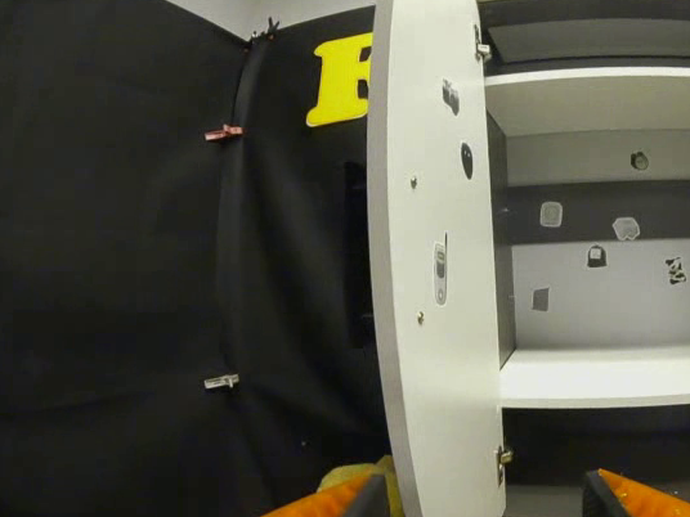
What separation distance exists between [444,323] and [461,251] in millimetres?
85

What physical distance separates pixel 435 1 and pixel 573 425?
30.40 inches

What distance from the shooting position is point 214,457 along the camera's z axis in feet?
3.030

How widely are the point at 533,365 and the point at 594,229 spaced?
0.969 feet

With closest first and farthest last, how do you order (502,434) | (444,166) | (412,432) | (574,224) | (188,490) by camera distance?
(412,432) → (444,166) → (502,434) → (574,224) → (188,490)

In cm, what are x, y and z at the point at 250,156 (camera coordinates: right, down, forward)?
(-28.1, -31.8, 111.4)

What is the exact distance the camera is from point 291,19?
44.87 inches

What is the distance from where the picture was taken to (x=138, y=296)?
2.842 ft

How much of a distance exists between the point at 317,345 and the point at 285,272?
224 millimetres

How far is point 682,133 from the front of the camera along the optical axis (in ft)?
1.692

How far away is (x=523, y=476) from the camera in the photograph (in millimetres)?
490

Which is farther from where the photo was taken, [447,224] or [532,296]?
[532,296]

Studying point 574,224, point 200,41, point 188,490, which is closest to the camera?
point 574,224

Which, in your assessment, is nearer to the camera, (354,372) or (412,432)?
(412,432)

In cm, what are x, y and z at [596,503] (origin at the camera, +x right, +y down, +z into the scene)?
(8.0, 9.9, 10.0)

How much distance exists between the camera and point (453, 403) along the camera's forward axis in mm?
316

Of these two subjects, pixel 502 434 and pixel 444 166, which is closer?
pixel 444 166

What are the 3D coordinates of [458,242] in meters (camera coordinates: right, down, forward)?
(0.100, -0.017, 0.354)

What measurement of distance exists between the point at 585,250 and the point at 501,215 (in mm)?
182

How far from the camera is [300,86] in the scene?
107.0 cm

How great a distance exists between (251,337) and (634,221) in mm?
935

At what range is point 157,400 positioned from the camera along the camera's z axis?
2.772 ft

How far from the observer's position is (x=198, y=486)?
850mm
